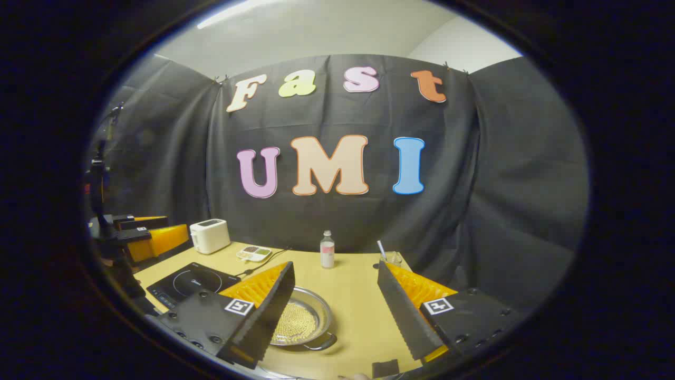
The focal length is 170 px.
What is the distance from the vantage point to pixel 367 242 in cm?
86.5

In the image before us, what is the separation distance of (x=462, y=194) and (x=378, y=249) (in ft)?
1.899

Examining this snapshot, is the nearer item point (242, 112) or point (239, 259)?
point (239, 259)

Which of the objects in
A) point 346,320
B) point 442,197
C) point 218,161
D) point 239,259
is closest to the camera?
point 346,320

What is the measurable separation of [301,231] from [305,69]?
1.090 m

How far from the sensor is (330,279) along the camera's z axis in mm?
605

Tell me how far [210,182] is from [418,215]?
1254 mm

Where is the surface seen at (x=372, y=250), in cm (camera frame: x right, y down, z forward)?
(18.4, 34.5, 87.0)

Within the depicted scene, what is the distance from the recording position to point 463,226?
744 millimetres

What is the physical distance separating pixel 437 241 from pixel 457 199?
0.931 ft

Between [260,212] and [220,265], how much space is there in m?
0.413

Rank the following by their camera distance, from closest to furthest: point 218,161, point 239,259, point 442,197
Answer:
point 239,259 < point 442,197 < point 218,161

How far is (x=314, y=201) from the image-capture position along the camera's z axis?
85.4 centimetres

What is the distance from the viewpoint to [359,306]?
1.438 ft

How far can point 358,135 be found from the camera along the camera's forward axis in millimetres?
792

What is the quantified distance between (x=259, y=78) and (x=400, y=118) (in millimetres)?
926

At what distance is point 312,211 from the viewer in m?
0.863

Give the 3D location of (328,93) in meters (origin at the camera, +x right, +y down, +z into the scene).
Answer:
(-0.055, -0.627, 0.771)

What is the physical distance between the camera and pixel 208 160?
2.758 ft

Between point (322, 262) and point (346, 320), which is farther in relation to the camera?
point (322, 262)

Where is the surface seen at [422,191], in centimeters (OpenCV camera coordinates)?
(43.2, -1.6, 79.9)

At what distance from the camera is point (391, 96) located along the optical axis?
74.4 cm

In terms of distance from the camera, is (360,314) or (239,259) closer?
(360,314)
